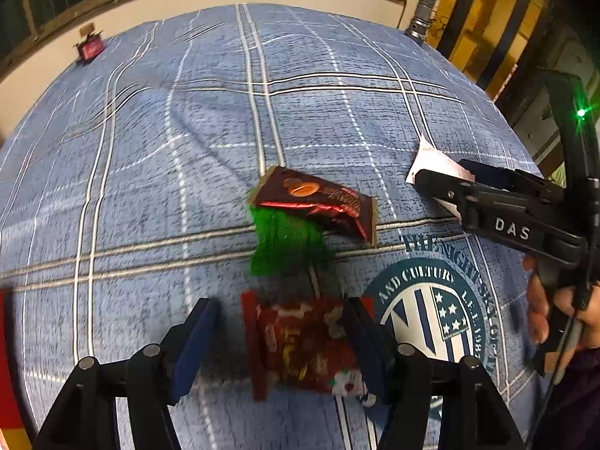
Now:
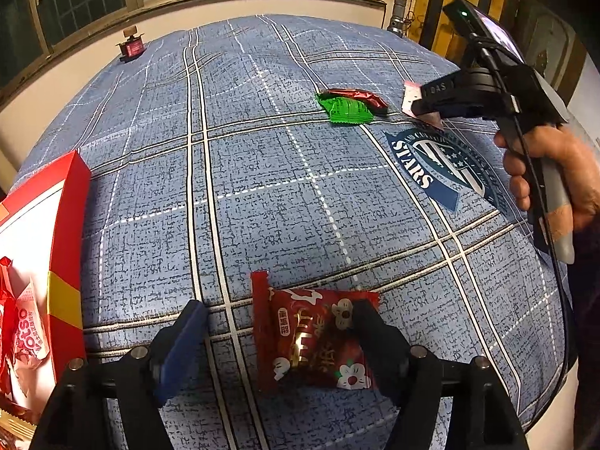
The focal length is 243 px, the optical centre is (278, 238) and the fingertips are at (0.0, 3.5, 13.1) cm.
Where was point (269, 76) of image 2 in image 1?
[183, 148]
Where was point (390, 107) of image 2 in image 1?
[379, 210]
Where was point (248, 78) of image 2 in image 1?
[158, 145]
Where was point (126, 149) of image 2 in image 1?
[30, 257]
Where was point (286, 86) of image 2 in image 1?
[204, 171]
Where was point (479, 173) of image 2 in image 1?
[478, 330]
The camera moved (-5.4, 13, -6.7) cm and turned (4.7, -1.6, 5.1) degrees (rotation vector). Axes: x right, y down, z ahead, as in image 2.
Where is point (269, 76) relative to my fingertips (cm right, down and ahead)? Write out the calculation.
Same point in image 1: (183, 148)
Lens distortion: too large to triangulate
Estimated depth ≈ 21.7 cm
Right of the camera ≈ -1.0 cm
Down from the camera ≈ -17.3 cm
Offset = (right, down, depth) - fingertips = (-1.0, -17.3, 21.7) - (0.0, 3.5, 13.1) = (-1.0, -20.8, 8.6) cm
Between the fingers? no
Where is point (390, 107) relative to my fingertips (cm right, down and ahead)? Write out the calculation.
Same point in image 1: (379, 210)
Lens distortion: too large to triangulate
Estimated depth ≈ 22.2 cm
Right of the camera ≈ 12.6 cm
Down from the camera ≈ -14.6 cm
Offset = (right, down, depth) - fingertips = (12.6, -14.6, 22.2) - (0.0, 3.5, 13.1) = (12.6, -18.1, 9.1) cm
Between the fingers? no
